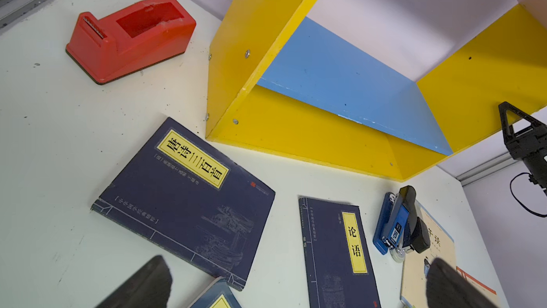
Input: In this photo, would you say the navy book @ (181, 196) is down or up from the red tape dispenser?
A. up
B. down
Output: B
Input: camera fixed. does the red tape dispenser move left or right to get centred horizontally?
A. right
B. left
Output: A
